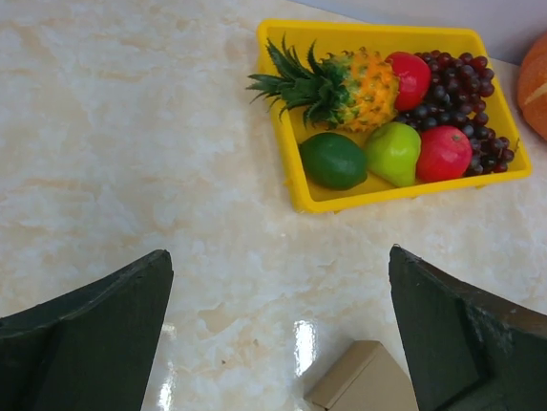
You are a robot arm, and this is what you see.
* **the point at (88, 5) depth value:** 0.459 m.
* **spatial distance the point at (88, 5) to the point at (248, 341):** 0.446 m.
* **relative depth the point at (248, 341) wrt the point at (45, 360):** 0.332 m.
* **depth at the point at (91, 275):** 0.373 m.
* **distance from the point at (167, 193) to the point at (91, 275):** 0.116 m.
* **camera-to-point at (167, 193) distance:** 0.422 m.
